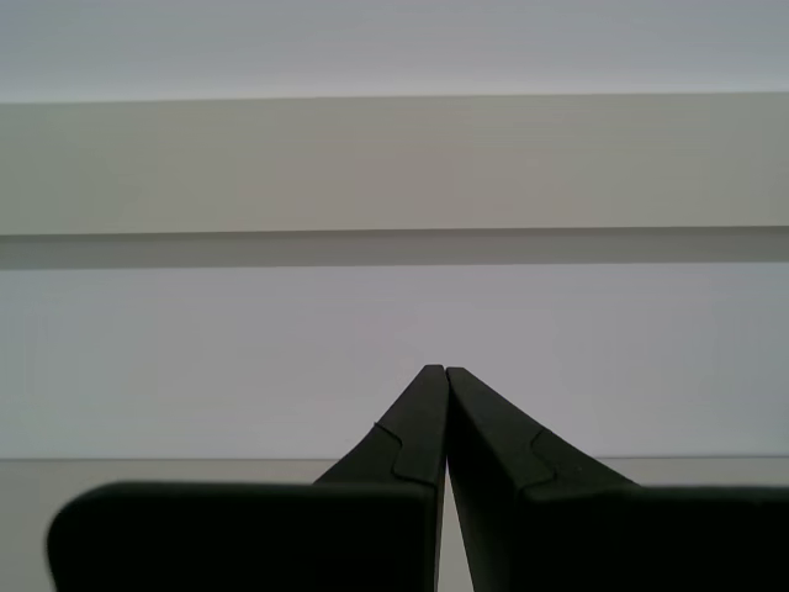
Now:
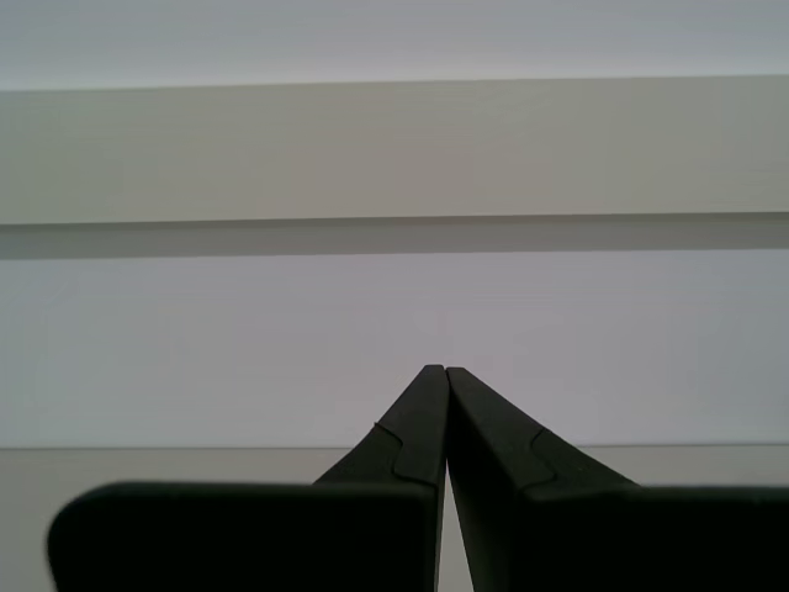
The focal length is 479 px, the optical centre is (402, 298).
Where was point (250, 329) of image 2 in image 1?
[252, 340]
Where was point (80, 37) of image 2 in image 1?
[79, 48]
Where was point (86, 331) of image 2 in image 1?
[87, 341]
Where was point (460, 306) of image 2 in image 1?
[462, 318]
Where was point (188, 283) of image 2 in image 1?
[189, 294]
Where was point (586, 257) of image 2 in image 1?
[588, 269]
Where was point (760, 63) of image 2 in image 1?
[766, 76]
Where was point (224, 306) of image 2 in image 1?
[226, 317]
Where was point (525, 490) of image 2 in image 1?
on the gripper
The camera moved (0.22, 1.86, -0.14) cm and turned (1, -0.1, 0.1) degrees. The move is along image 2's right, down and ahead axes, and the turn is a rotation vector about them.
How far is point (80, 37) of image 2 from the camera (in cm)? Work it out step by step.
Same point in image 1: (79, 48)
Lens distortion: small
Corrected for the turn = (79, 48) rotated by (-1, 0.1, -0.1) degrees = (83, 59)
Parallax in y = 59 - 37 = 22 px
Pixels from centre = 59 - 298 = -239 px
Depth = (focal length · move down - pixels from centre · move ahead) / parallax = (479 · 1.86 - (-239) · (-0.14)) / 22 = (890.94 - 33.46) / 22 = 857.48 / 22 = 39.0 cm
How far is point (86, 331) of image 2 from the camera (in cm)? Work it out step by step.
Same point in image 1: (87, 341)
Lens distortion: small
Corrected for the turn = (87, 341) rotated by (-1, 0.1, -0.1) degrees = (88, 350)
Parallax in y = 350 - 331 = 19 px
Pixels from centre = 350 - 298 = 52 px
Depth = (focal length · move down - pixels from centre · move ahead) / parallax = (479 · 1.86 - 52 · (-0.14)) / 19 = (890.94 - (-7.28)) / 19 = 898.22 / 19 = 47.3 cm
